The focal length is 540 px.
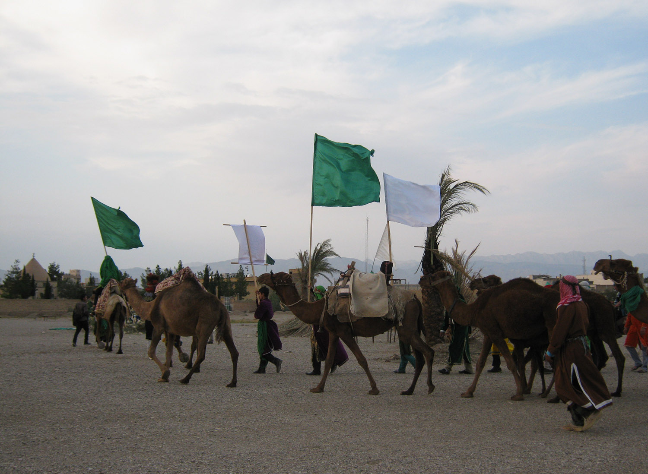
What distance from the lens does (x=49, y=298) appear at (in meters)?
57.9

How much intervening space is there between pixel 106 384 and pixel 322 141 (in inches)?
290

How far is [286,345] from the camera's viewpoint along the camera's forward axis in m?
19.2

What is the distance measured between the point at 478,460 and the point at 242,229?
11.0 metres

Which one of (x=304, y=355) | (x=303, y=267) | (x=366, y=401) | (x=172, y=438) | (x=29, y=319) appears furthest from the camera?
(x=29, y=319)

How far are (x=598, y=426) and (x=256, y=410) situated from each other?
4528 millimetres

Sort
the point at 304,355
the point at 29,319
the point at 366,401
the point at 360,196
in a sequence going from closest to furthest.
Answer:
the point at 366,401 < the point at 360,196 < the point at 304,355 < the point at 29,319

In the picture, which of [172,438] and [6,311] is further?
[6,311]

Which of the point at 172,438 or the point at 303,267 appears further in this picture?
the point at 303,267

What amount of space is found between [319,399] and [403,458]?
3487mm

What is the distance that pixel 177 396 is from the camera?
905cm

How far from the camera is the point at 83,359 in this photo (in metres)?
14.3

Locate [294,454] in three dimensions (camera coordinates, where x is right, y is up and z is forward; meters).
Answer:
(-0.30, -2.23, 5.56)

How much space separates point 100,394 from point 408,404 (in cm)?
509

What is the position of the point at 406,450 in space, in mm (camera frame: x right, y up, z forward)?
(862, -2237, 5680)

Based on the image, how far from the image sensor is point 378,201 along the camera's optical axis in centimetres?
1377

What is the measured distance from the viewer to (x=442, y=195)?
17.4 meters

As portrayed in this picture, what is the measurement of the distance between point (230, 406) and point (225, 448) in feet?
7.95

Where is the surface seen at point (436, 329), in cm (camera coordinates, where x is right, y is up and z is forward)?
(325, -269, 1573)

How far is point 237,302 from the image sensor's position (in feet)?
173

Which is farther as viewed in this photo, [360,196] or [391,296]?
[360,196]

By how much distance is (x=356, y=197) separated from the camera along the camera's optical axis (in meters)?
13.5

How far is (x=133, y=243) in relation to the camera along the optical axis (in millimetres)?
18719
